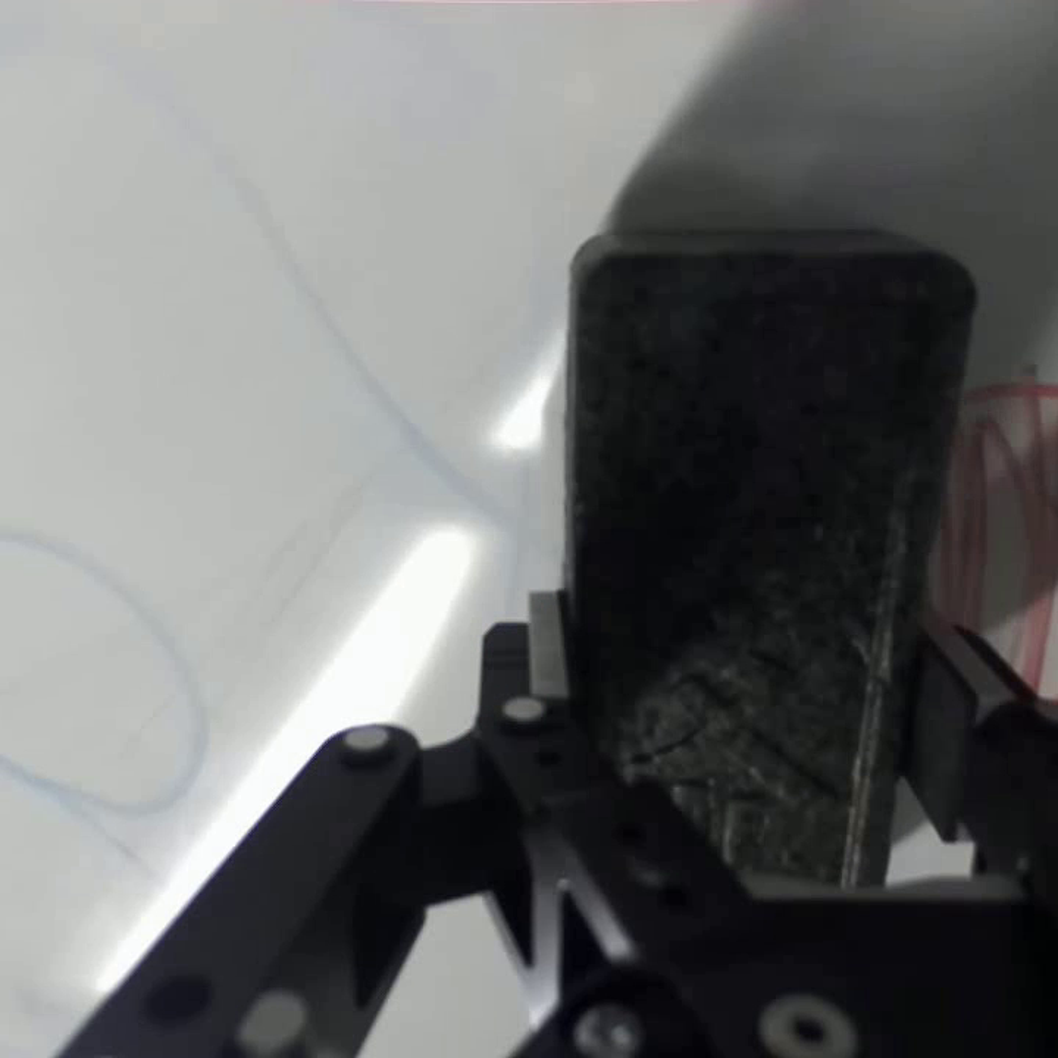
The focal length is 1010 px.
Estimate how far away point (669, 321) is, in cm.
12.8
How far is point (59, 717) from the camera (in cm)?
21.4
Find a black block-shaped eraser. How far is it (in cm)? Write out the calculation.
Location: (760, 484)
Opposite edges: (566, 525), (926, 568)
Apparent span = sqrt((926 - 566)^2 + (568 - 525)^2) = 363 px
Actual span: about 5.0 cm
Distance = focal length * actual span / apparent span = 1010 * 5.0 / 363 = 13.9 cm
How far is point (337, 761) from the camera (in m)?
0.116
